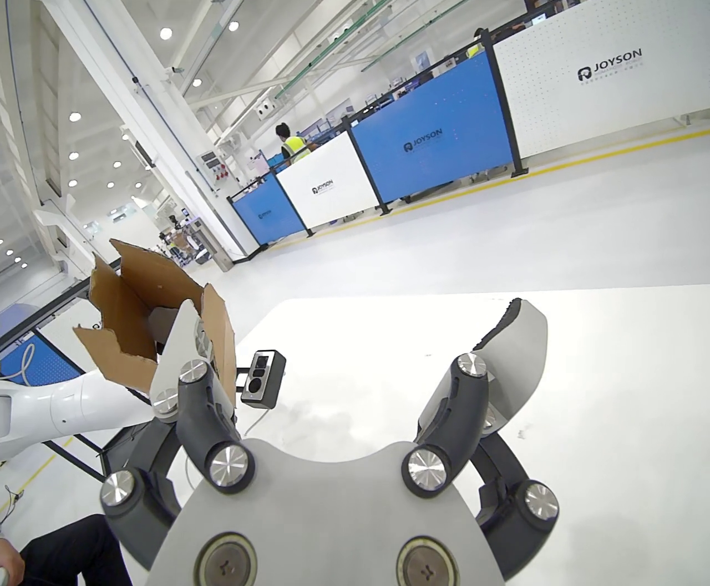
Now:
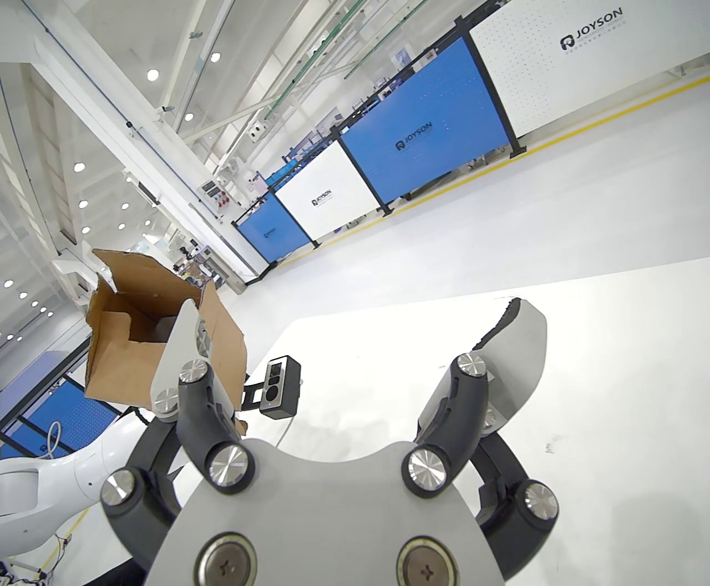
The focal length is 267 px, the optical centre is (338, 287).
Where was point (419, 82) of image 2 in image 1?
[435, 88]
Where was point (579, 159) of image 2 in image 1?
[577, 188]
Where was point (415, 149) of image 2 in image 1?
[422, 153]
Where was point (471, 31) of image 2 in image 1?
[495, 46]
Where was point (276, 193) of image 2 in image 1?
[277, 175]
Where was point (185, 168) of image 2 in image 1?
[187, 134]
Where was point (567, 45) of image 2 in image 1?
[583, 76]
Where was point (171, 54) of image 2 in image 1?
[189, 15]
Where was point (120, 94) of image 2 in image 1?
[130, 48]
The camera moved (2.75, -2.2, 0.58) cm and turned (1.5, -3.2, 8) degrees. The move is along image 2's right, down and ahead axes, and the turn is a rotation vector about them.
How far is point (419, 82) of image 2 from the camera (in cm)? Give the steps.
Same point in image 1: (435, 88)
Lens distortion: too large to triangulate
Estimated depth ≈ 215.4 cm
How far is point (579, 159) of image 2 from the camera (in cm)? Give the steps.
Same point in image 1: (577, 188)
Lens distortion: too large to triangulate
Estimated depth ≈ 160.4 cm
